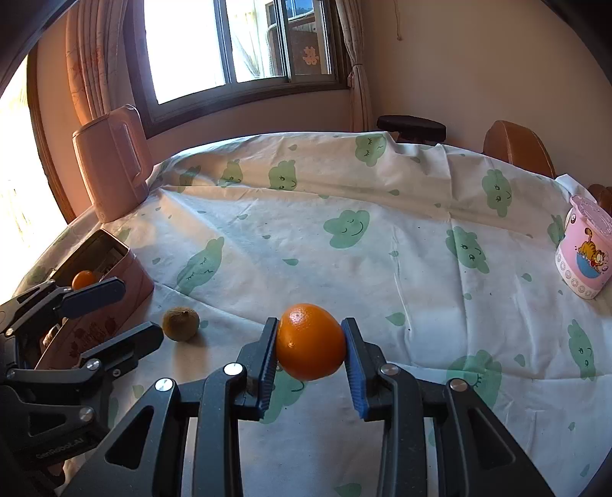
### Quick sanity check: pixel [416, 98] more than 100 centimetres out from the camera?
yes

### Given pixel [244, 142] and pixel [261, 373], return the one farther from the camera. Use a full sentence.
Between pixel [261, 373] and pixel [244, 142], the one that lies farther from the camera is pixel [244, 142].

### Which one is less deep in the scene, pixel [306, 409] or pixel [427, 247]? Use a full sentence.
Of pixel [306, 409] and pixel [427, 247], the lower depth value goes to pixel [306, 409].

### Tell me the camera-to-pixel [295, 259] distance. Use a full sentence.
From the viewpoint of this photo, pixel [295, 259] is 20.7 centimetres away.

